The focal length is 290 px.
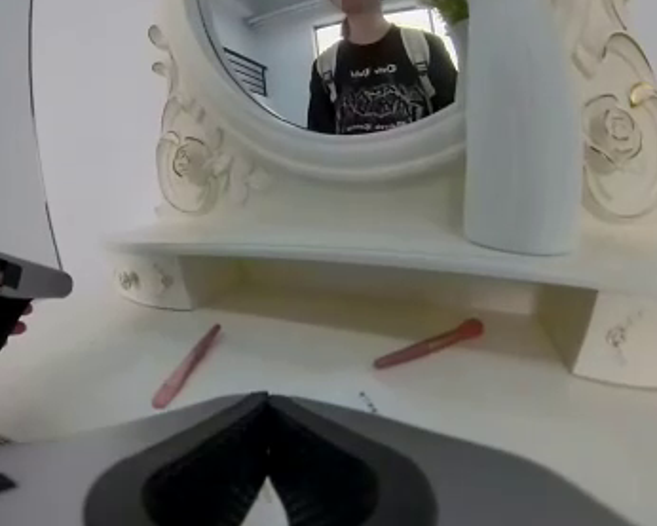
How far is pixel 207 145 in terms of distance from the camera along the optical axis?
35.5 cm

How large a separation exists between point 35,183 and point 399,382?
111.8 cm

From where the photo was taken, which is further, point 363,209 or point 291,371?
point 363,209

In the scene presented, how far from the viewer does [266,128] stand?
12.15 inches

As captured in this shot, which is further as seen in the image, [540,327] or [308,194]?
[308,194]

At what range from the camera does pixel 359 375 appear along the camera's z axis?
213 mm

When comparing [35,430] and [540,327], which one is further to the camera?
[540,327]

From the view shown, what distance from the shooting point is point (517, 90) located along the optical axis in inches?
6.43

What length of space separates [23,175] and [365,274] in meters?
1.05

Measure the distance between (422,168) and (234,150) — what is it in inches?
9.27

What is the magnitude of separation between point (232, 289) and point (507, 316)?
33.2 centimetres

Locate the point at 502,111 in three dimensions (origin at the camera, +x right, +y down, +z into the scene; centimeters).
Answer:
(12.3, -10.3, 17.6)

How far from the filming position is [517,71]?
0.522ft

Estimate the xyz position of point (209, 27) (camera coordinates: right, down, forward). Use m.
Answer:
(-0.154, -0.333, 0.310)

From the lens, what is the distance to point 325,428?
0.266 ft

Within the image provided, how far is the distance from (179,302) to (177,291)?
1.6 centimetres

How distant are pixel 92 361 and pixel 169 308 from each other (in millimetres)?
116

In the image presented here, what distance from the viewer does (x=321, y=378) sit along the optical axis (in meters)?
0.21

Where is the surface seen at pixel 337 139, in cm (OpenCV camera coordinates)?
(1.1, -12.9, 28.9)

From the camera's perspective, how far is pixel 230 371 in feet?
0.71

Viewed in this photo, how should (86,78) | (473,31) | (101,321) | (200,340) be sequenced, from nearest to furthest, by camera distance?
1. (473,31)
2. (200,340)
3. (101,321)
4. (86,78)

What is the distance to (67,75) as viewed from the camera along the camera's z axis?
0.44m

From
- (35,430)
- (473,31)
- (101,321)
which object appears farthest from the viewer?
(101,321)
